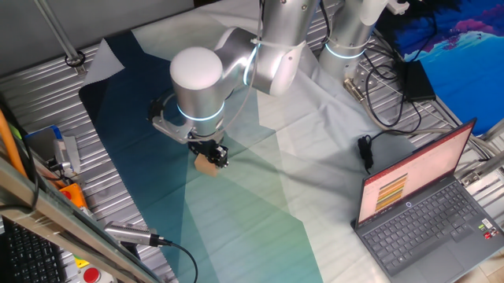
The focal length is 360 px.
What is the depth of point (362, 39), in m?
1.03
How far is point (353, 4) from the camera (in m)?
0.92
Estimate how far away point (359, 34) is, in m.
1.00
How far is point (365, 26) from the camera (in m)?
0.98
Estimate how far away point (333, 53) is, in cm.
108.8
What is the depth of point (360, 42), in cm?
103.2
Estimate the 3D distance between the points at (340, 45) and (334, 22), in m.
0.07
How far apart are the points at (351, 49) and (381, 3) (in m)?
0.16
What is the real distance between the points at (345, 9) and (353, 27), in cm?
5.7
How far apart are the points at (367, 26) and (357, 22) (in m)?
0.04
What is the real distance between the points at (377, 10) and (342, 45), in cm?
14.0
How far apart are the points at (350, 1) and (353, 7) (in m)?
0.02
